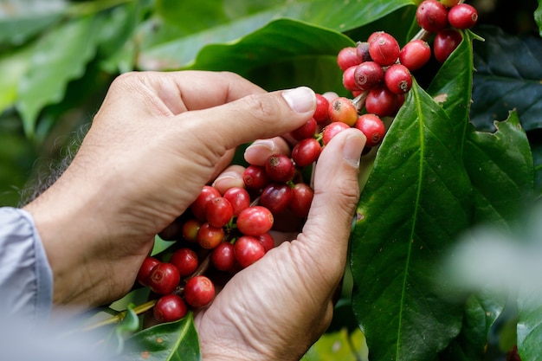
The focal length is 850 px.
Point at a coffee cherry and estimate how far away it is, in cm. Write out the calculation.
Position in the image: (254, 221)
Edge pixels: (237, 224), (273, 217)
Size in the image = sqrt((273 - 237)^2 + (224 - 217)^2) = 37 px
Actual size ≈ 1.5 cm
Distance from the camera = focal length * actual size / size in the image = 850 * 1.5 / 37 = 34.5 cm
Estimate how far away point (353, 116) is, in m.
0.362
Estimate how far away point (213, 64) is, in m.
0.428
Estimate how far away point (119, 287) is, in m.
0.358
